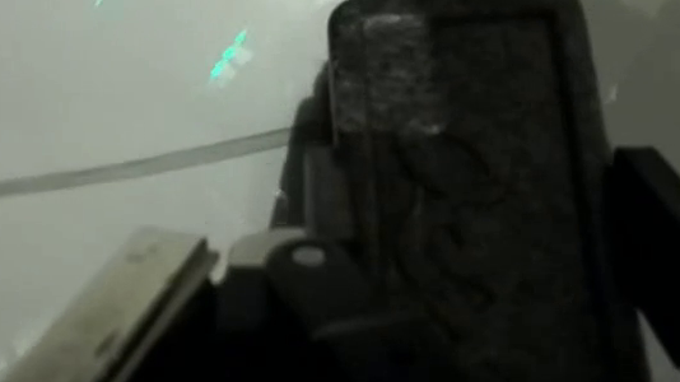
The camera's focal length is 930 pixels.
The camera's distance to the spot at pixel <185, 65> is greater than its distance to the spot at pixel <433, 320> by 0.058 m.
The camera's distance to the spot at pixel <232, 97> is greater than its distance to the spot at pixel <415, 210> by 0.052 m.
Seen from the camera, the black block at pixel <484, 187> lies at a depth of 0.159 m.
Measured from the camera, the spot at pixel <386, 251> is 0.153 m away.
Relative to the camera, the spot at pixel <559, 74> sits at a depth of 0.168 m.
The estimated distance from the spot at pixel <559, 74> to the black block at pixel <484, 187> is 0.027 m.
